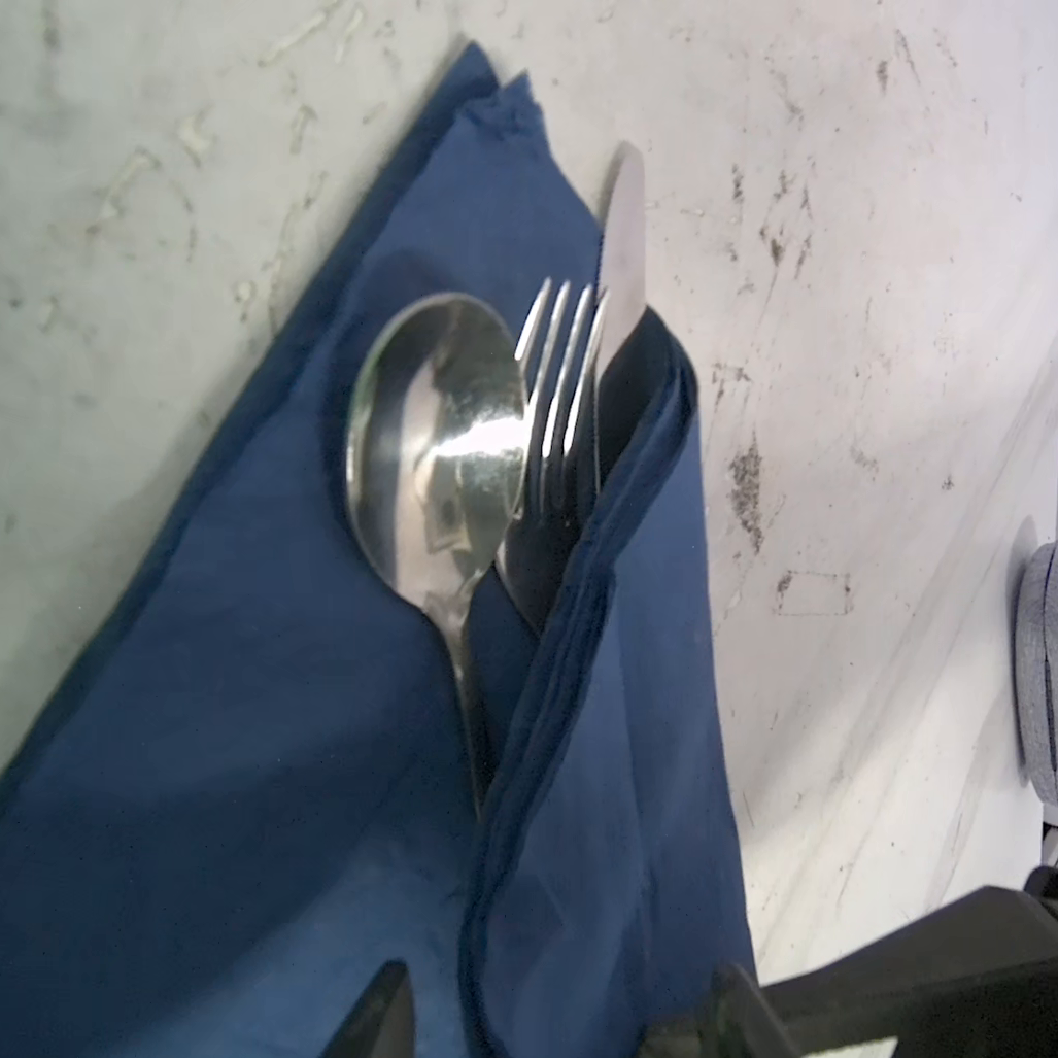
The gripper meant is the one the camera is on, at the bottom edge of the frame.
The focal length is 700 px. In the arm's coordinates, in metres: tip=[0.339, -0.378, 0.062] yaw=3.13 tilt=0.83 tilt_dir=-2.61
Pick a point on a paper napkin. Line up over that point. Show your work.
Paper napkin: pixel (196, 856)
Spot straight below the gripper: (407, 906)
Offset right in the picture ≈ -0.033 m
Offset up in the picture ≈ 0.019 m
Picture right, in the arm's axes = (cos(yaw), sin(yaw)) = (cos(3.13), sin(3.13)) = (-1.000, 0.012)
Picture up, in the arm's axes = (-sin(yaw), cos(yaw)) = (-0.012, -1.000)
Move = offset right × picture right + offset up × picture up = -0.033 × (-1.000, 0.012) + 0.019 × (-0.012, -1.000) = (0.033, -0.019) m
Goal = tip + move = (0.339, -0.378) + (0.033, -0.019) = (0.372, -0.397) m
Length of the move = √(0.033² + (-0.019)²) = 0.038 m
Lined up to begin with (within 0.02 m)? 0.038 ≥ 0.02, so no
